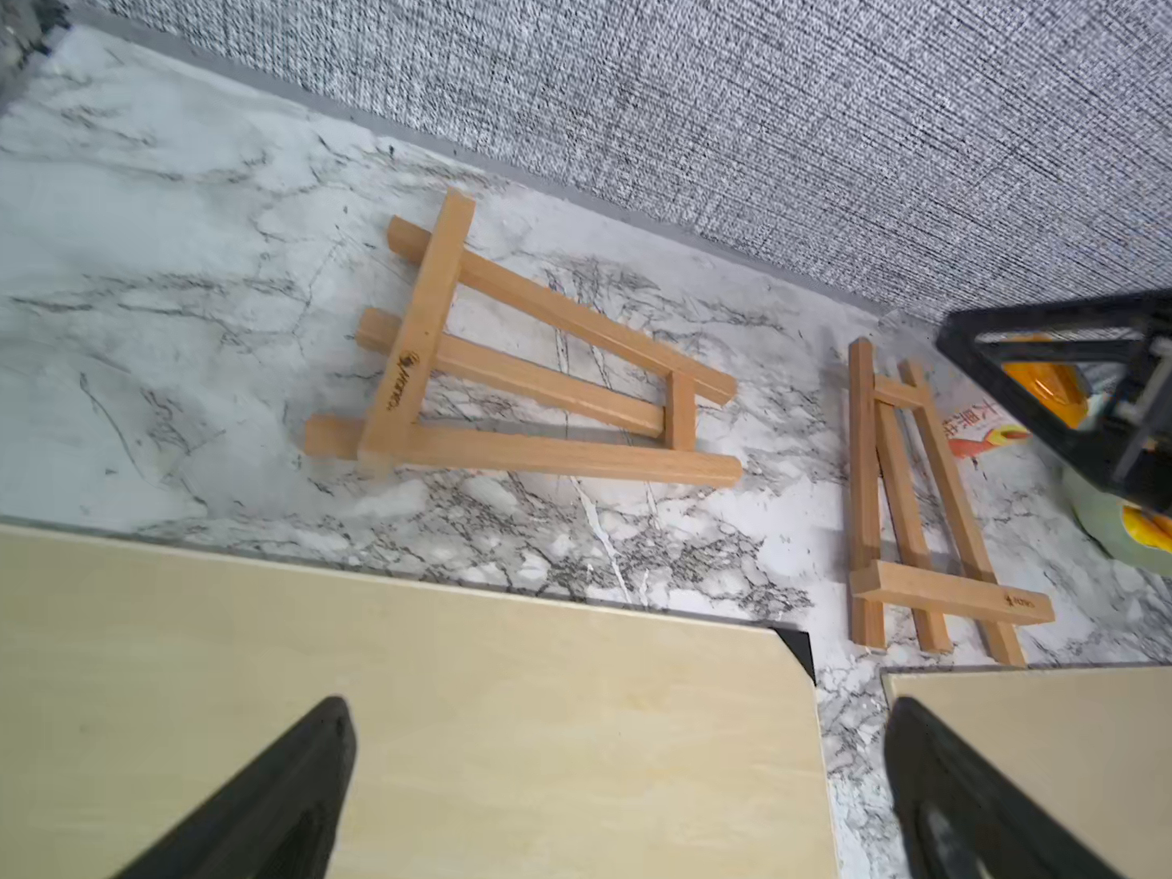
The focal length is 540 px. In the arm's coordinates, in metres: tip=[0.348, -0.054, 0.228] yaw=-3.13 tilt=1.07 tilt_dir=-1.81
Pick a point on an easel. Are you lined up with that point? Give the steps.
Easel: pixel (386, 441)
Going straight down, the gripper lands at: (430, 754)
Error right in the image ≈ -0.049 m
Error up in the image ≈ 0.128 m
Image right, in the arm's axes = (cos(yaw), sin(yaw)) = (cos(-3.13), sin(-3.13)) = (-1.000, -0.012)
Image up, in the arm's axes = (-sin(yaw), cos(yaw)) = (0.012, -1.000)
Move = error right · image right + error up · image up = -0.049 · (-1.000, -0.012) + 0.128 · (0.012, -1.000) = (0.051, -0.127) m
Goal = tip + move = (0.348, -0.054) + (0.051, -0.127) = (0.399, -0.181) m
Distance to move = √(0.051² + (-0.127)²) = 0.137 m
Lined up (within 0.02 m)? 0.137 ≥ 0.02, so no
